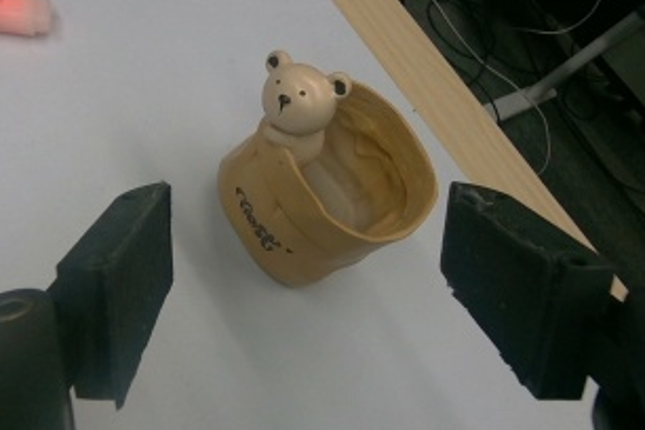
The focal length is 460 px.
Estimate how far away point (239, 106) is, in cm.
27.5
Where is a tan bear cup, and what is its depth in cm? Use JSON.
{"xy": [327, 186], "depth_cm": 22.1}
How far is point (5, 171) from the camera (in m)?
0.212
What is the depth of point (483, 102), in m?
1.421
